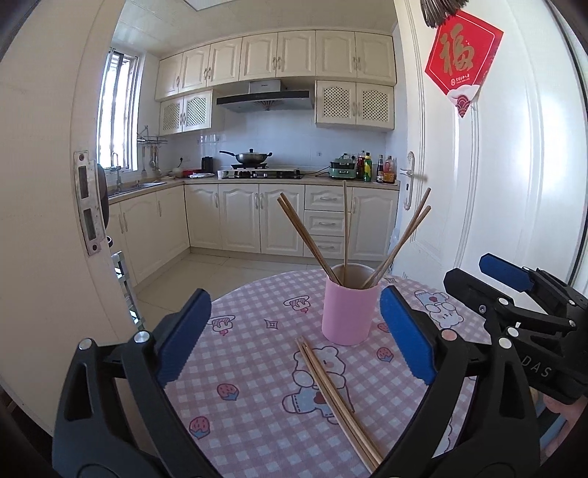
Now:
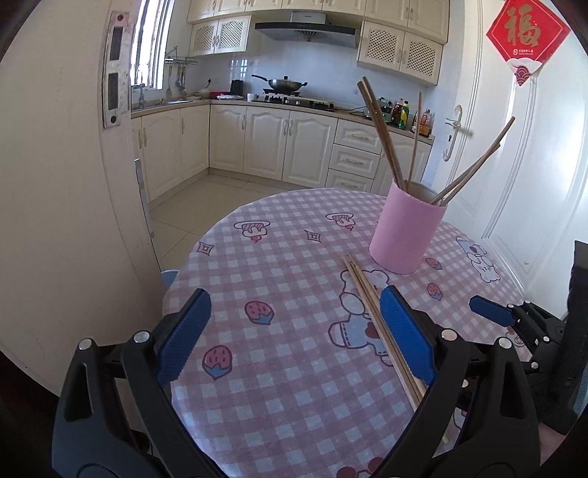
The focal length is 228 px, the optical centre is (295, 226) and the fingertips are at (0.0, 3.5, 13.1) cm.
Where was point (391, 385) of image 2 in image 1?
[337, 439]
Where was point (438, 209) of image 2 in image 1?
[370, 290]
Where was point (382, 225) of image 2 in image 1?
[326, 311]
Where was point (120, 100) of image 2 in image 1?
[97, 230]
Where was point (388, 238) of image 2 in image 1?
[333, 321]
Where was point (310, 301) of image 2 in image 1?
[267, 380]
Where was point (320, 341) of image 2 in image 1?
[275, 410]
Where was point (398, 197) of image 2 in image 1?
[332, 288]
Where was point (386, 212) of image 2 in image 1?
[327, 300]
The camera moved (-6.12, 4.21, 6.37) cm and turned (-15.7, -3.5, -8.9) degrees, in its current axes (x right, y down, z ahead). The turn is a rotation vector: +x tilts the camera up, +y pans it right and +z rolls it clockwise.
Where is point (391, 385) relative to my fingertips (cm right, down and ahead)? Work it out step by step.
Same point in image 1: (337, 439)
Lens distortion: too large to triangulate
Estimated depth ~ 15.2 cm
Right of the camera ~ 8.5 cm
Down from the camera ~ 14.2 cm
From the fingertips = (right, down, depth) - fingertips = (8.5, 14.2, 15.2) - (0.0, 3.5, 13.1) = (8.5, 10.7, 2.1) cm
Between the fingers? no
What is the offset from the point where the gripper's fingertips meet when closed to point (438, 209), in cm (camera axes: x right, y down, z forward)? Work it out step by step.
Same point in image 1: (370, 290)
Lens distortion: too large to triangulate
Estimated depth ~ 22.7 cm
Right of the camera ~ 16.6 cm
Down from the camera ~ -2.0 cm
From the fingertips = (right, down, depth) - fingertips = (16.6, -2.0, 22.7) - (0.0, 3.5, 13.1) = (16.6, -5.5, 9.6) cm
Between the fingers? no
